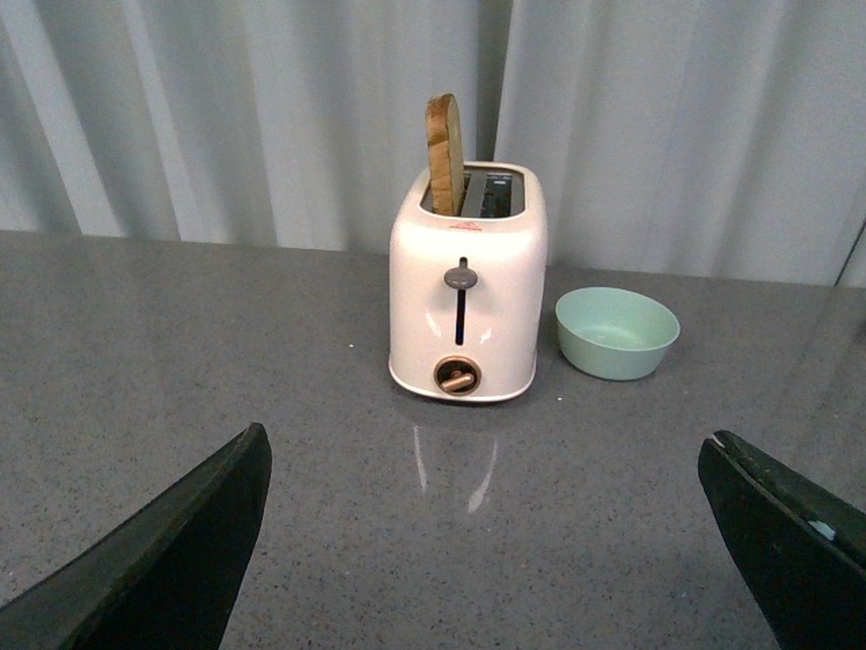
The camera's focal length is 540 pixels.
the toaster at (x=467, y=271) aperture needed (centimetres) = 12
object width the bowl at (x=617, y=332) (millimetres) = 115
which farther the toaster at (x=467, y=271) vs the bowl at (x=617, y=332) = bowl
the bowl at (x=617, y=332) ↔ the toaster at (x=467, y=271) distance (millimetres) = 270
